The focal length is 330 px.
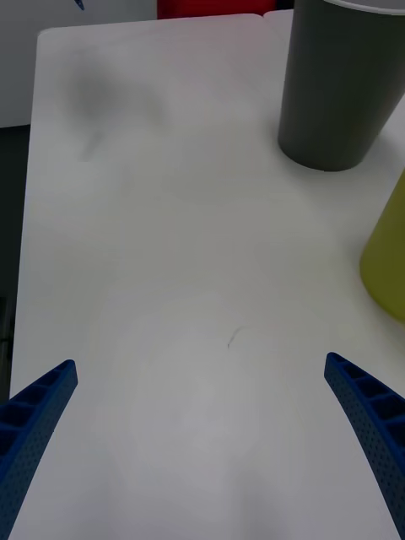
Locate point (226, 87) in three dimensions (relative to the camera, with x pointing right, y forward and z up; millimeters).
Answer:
(57, 684, 386)

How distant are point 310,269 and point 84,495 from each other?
13.72 inches

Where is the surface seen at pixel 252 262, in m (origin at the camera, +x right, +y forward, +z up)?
(0.070, 0.436, 0.013)

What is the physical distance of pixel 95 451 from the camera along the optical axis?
0.305 metres

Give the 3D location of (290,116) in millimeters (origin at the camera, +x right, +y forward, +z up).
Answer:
(143, 515, 245)

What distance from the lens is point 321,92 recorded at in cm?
44.6

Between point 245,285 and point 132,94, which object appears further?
point 132,94

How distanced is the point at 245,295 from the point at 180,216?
0.507 feet

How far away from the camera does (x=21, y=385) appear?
0.334 meters

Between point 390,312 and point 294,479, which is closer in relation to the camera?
point 294,479

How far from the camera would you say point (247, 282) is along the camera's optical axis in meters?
0.419

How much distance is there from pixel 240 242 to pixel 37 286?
0.264 m

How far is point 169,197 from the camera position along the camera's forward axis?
499 millimetres

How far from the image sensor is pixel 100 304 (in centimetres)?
39.3

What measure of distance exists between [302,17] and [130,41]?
1.777ft

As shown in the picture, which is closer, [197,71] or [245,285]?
[245,285]

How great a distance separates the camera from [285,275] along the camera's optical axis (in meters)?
0.427

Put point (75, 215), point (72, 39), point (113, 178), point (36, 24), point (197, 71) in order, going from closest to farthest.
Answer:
point (75, 215), point (113, 178), point (197, 71), point (72, 39), point (36, 24)

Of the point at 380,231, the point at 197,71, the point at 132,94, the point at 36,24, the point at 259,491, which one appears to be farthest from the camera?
the point at 36,24

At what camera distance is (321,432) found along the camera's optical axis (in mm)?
323

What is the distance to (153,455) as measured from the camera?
0.307 m

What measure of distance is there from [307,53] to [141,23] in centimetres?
63.4

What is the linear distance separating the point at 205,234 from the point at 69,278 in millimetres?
186
